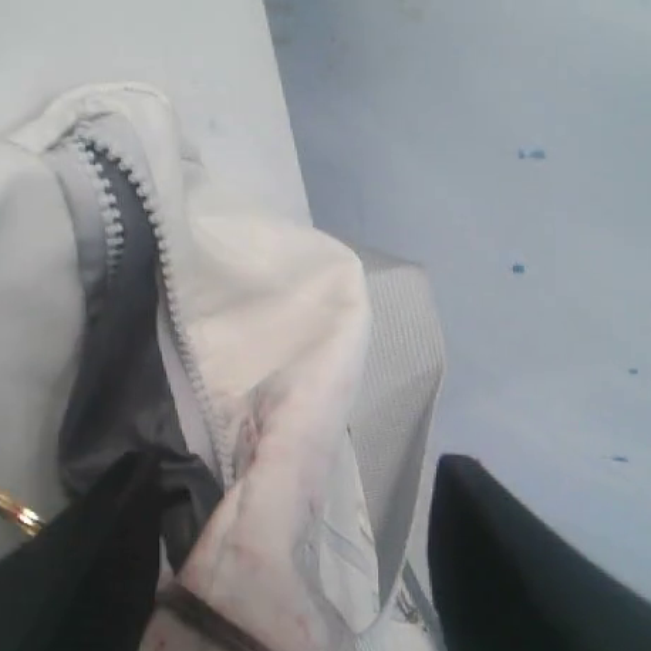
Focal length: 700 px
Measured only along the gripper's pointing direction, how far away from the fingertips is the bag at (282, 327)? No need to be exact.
8 centimetres.
